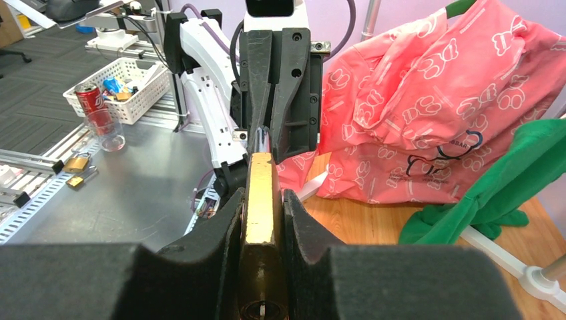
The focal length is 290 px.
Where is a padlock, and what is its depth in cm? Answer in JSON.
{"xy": [77, 163], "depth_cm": 72.4}
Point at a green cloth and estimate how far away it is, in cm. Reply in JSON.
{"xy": [442, 223], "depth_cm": 36.6}
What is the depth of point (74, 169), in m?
0.713
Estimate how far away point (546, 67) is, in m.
0.475
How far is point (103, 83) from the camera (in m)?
0.962
